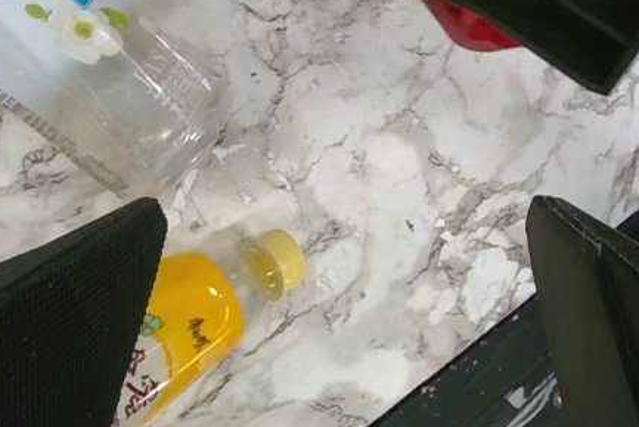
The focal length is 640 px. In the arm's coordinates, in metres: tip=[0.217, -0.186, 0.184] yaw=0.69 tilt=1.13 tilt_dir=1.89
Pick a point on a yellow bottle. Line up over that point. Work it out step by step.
Yellow bottle: at (214, 288)
Where the gripper would land: (115, 211)
Offset right in the image ≈ 0.028 m
Offset up in the image ≈ -0.032 m
Image right, in the arm's axes = (cos(yaw), sin(yaw)) = (cos(0.69), sin(0.69)) = (0.771, 0.637)
Image up, in the arm's axes = (-sin(yaw), cos(yaw)) = (-0.637, 0.771)
Move = offset right × image right + offset up × image up = 0.028 × (0.771, 0.637) + (-0.032) × (-0.637, 0.771) = (0.042, -0.007) m
Goal = tip + move = (0.217, -0.186) + (0.042, -0.007) = (0.259, -0.193) m
Distance to move = √(0.042² + (-0.007)²) = 0.043 m
Already lined up (within 0.02 m)? 0.043 ≥ 0.02, so no
